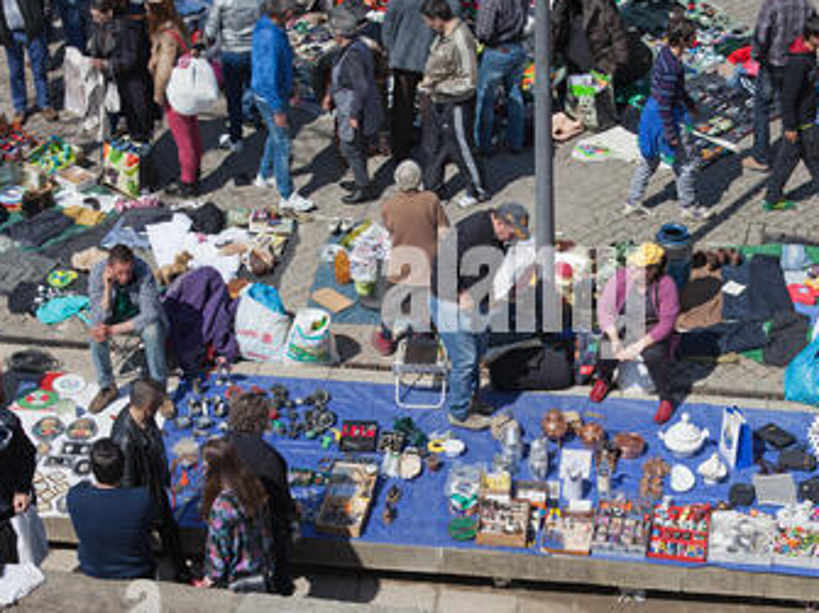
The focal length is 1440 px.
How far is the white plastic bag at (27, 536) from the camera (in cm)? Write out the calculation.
Edge pixels: (29, 505), (40, 566)
Real size ≈ 40.1 cm
Apparent size = √((40 - 29)² + (566 - 505)²) = 62 px
Distance = focal length · real size / apparent size = 1440 · 40.1 / 62 = 931.4 cm
